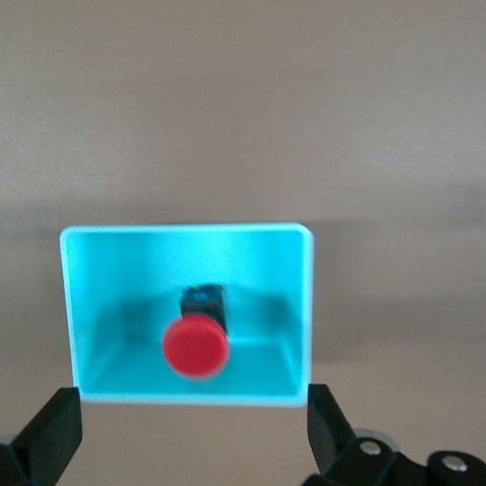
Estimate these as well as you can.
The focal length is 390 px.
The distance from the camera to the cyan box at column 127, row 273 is 29.9 centimeters.
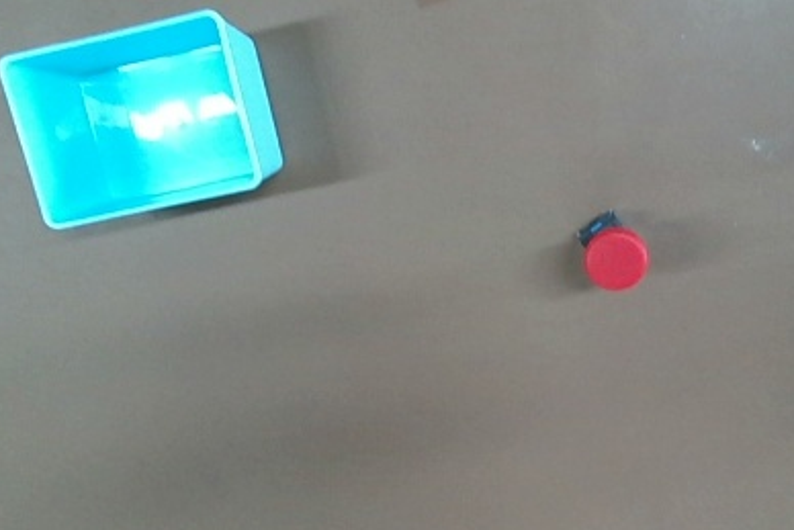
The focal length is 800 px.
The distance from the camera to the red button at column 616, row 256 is 48.1 centimeters.
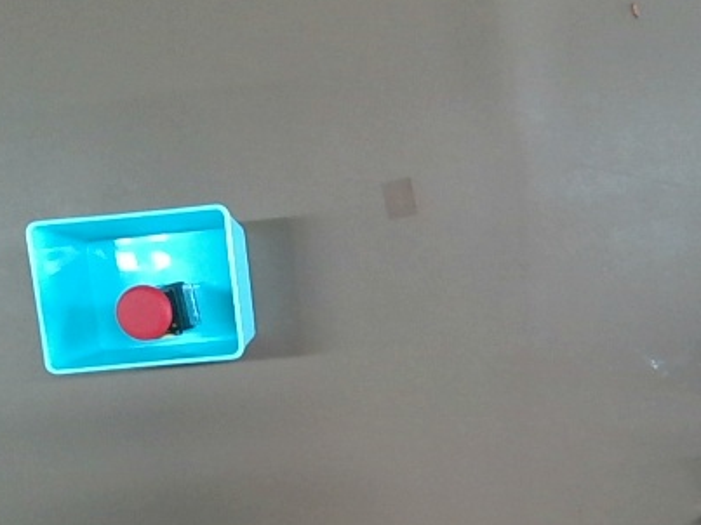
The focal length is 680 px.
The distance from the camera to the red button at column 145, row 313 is 46.5 centimeters.
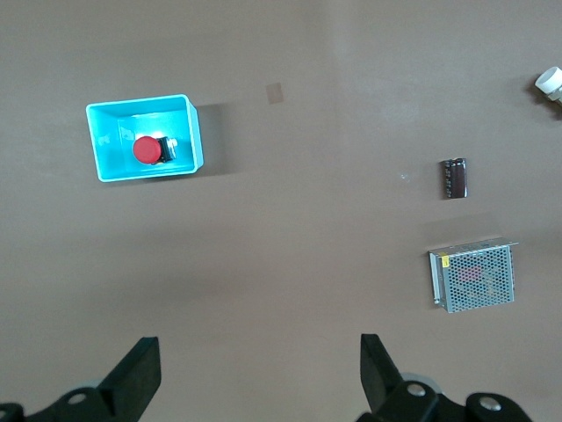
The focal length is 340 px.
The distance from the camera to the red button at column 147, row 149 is 46.8 centimeters.
